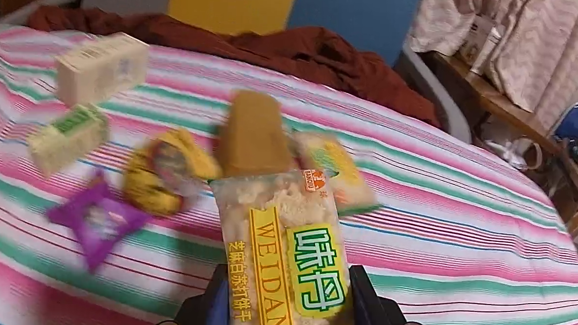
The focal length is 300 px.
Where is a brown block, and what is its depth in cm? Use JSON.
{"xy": [254, 140], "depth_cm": 22.1}
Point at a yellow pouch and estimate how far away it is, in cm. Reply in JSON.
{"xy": [169, 169], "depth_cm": 17.4}
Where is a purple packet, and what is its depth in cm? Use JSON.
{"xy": [96, 220], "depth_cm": 15.3}
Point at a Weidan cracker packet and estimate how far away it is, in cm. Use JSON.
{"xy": [286, 281], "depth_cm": 10.4}
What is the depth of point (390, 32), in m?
0.81
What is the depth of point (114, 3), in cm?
72.7
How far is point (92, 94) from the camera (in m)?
0.24
